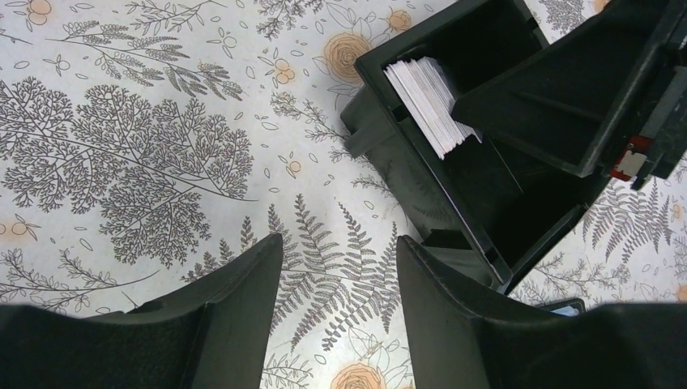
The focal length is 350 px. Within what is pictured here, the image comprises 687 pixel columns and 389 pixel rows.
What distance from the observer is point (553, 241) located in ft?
0.785

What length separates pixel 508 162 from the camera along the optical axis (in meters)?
0.286

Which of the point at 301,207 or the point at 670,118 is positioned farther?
the point at 301,207

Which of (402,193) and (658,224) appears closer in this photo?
(402,193)

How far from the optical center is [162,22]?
0.222 meters

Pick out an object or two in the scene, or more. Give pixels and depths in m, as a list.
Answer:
- credit cards [428, 104]: 0.185 m
- box [422, 195]: 0.221 m
- table [122, 121]: 0.209 m

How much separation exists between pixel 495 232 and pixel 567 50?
0.483ft

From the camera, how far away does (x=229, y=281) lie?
3.60 inches

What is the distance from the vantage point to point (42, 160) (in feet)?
0.643

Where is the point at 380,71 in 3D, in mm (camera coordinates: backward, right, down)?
(-174, 18, -63)

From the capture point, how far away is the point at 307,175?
0.239 m

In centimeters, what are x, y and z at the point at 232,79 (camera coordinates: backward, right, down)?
(-23.1, -7.5, -7.9)

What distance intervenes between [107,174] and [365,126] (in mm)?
157

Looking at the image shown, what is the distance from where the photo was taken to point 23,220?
0.191 m

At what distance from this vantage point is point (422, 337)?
0.102 metres

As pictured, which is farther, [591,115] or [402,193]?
[402,193]

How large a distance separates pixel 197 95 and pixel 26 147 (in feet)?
0.318

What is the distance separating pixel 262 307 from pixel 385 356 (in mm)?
158
